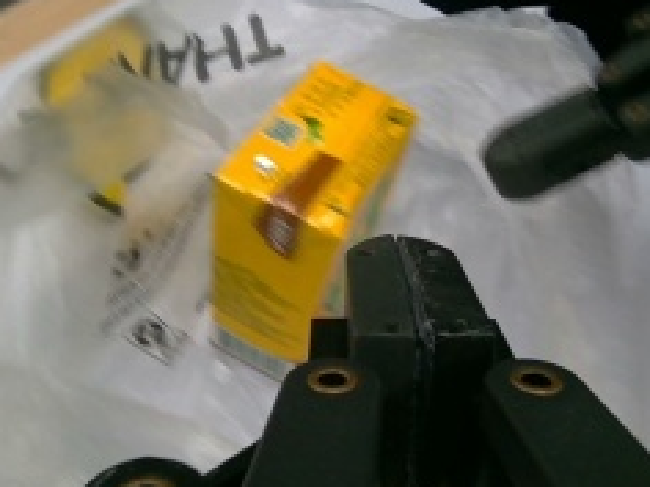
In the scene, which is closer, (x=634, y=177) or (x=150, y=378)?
(x=150, y=378)

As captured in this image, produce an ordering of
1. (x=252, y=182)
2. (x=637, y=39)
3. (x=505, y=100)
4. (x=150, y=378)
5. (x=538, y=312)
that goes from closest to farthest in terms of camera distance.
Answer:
(x=252, y=182)
(x=637, y=39)
(x=150, y=378)
(x=538, y=312)
(x=505, y=100)

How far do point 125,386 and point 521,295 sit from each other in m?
0.185

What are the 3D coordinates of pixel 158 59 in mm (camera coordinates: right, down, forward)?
(-75, -83, 277)

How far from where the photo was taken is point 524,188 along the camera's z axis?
0.210 metres

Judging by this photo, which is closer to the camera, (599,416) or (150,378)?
(599,416)

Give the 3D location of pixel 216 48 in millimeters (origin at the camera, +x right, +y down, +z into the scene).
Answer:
(-52, -93, 293)

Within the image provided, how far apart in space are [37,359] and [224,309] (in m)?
0.079

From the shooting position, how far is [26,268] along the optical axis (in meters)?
0.252

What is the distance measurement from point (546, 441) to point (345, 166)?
0.122 metres

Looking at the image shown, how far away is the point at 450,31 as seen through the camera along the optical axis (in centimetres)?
33.8

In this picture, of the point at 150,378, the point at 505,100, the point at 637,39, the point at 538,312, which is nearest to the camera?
the point at 637,39

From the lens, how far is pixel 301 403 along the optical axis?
6.9 cm

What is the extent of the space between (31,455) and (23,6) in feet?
0.980

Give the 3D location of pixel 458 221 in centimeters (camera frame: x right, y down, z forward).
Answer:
(6.8, -1.1, 30.2)

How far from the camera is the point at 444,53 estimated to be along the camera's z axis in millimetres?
334

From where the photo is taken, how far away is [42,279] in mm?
247

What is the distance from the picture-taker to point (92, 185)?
0.261 metres

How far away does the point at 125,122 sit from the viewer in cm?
26.7

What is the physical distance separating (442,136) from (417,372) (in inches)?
10.08

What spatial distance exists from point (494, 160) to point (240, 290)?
0.100m

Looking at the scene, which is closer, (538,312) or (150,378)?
(150,378)

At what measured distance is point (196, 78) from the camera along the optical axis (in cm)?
29.0
